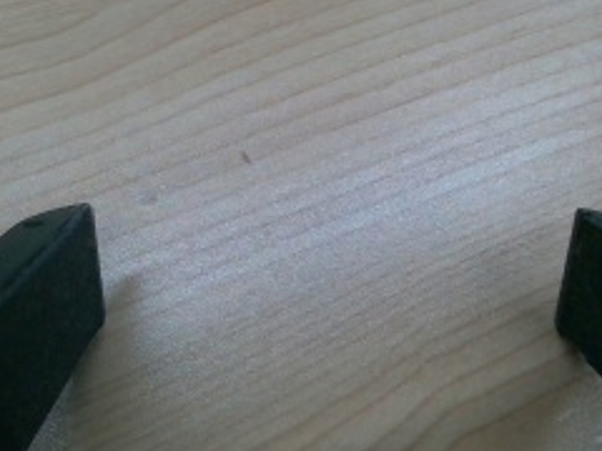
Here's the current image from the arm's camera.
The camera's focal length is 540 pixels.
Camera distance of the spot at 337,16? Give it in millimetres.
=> 134 millimetres
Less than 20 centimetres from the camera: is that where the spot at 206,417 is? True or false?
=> true
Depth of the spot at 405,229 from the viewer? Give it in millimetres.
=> 111 millimetres
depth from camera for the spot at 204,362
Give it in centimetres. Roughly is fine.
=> 10 centimetres
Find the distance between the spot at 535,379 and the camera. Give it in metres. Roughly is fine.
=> 0.10 metres
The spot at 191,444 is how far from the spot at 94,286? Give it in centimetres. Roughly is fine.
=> 3 centimetres
